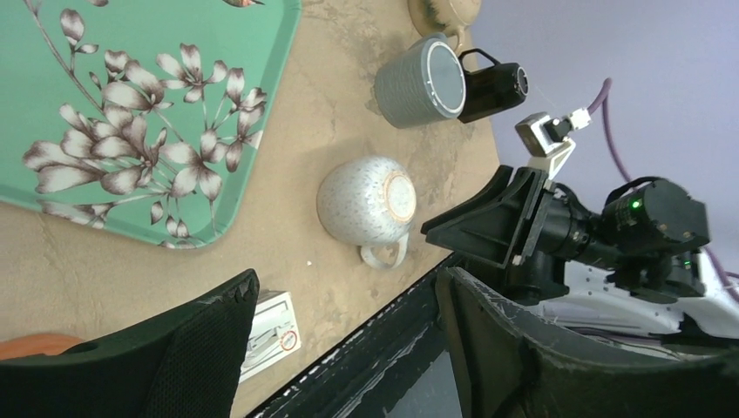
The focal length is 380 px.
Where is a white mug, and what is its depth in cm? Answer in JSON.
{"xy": [365, 202], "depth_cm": 35.9}
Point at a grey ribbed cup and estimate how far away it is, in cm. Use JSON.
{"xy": [419, 80], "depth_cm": 44.7}
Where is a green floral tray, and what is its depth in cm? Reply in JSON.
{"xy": [139, 80], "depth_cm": 28.4}
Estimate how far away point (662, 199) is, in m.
0.319
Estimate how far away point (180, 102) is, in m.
0.305
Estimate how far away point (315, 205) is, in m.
0.408
